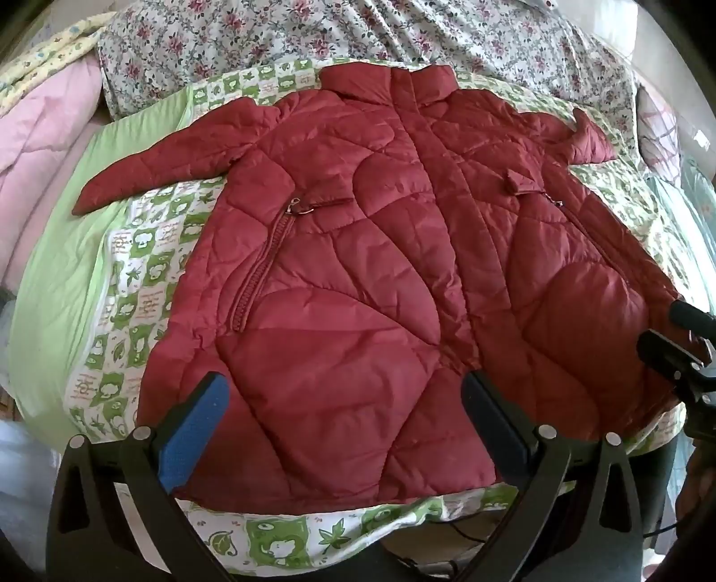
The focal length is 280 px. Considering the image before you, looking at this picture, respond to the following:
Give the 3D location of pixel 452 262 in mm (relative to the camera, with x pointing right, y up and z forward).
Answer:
(96, 28, 233)

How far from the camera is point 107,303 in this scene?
250mm

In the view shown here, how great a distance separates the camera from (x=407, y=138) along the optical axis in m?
0.329

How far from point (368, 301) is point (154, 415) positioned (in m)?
0.172

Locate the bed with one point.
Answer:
(58,286)

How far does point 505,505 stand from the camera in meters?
0.152

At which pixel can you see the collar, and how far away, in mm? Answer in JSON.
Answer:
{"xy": [360, 82], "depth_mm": 390}

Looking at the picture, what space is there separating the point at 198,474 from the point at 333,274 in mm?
175

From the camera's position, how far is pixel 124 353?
0.219 m

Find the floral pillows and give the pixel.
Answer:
(313, 35)

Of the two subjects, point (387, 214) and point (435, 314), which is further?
point (387, 214)

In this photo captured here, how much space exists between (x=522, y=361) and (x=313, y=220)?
218 mm

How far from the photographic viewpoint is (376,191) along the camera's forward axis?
0.267 meters

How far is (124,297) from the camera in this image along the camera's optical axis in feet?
0.826

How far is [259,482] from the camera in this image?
12.0cm

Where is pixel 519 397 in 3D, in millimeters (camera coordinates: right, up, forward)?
(130, -78, 165)

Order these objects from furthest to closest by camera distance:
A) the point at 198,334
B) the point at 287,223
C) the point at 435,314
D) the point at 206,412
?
the point at 287,223
the point at 435,314
the point at 198,334
the point at 206,412

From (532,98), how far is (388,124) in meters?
0.489

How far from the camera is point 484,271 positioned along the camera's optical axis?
0.223 meters

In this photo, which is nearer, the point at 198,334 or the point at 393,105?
the point at 198,334
